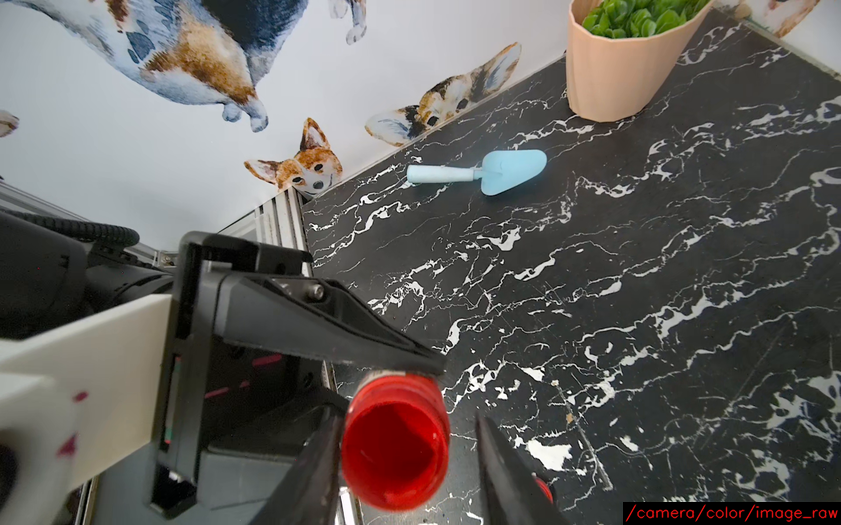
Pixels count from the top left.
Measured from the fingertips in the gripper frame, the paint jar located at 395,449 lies 0.5 cm to the left, 0.3 cm down and 0.3 cm back.
